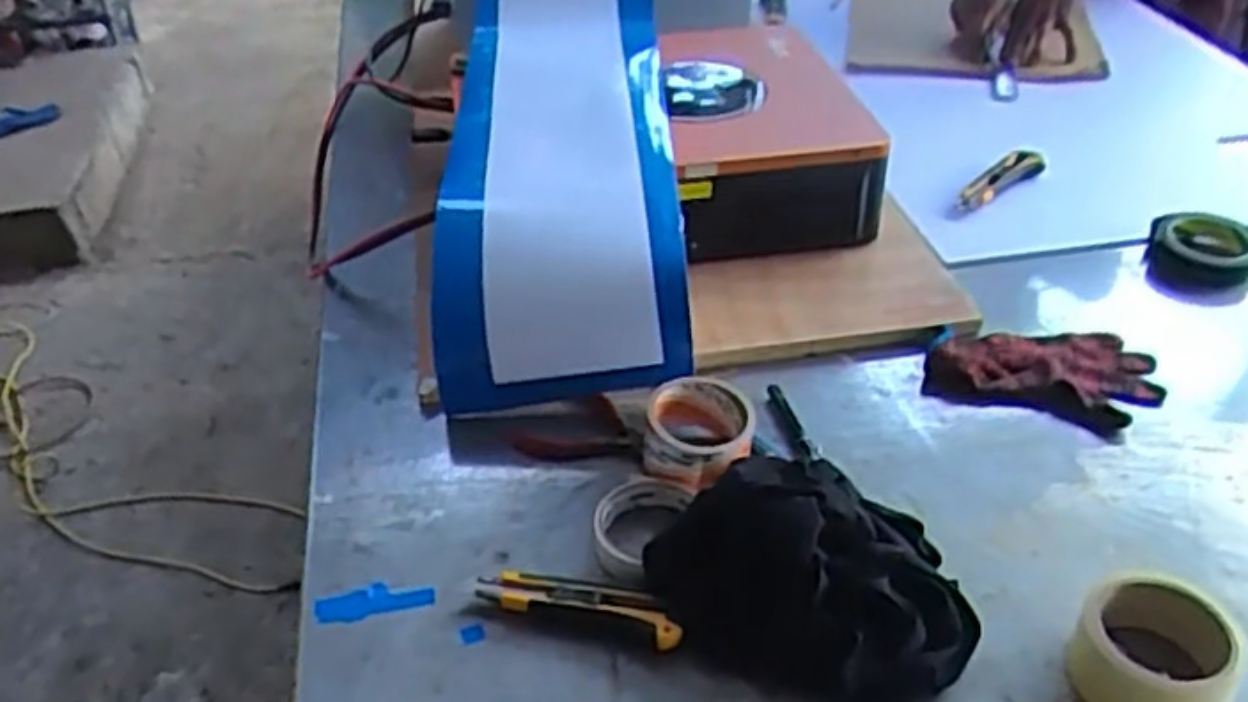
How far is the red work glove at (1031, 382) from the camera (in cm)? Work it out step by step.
Edges: (932, 348), (1163, 403)
True size across the line of sight ≈ 21.1 cm
Apparent size = √((1163 − 932)² + (403 − 348)²) = 237 px
Focal length ≈ 1070 px
Distance = focal length × true size ÷ apparent size = 1070 × 21.1 ÷ 237 = 95.3 cm
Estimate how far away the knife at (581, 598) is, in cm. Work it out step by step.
Edges: (479, 577), (682, 631)
True size across the line of sight ≈ 14.8 cm
Apparent size = √((682 − 479)² + (631 − 577)²) = 210 px
Distance = focal length × true size ÷ apparent size = 1070 × 14.8 ÷ 210 = 75.4 cm
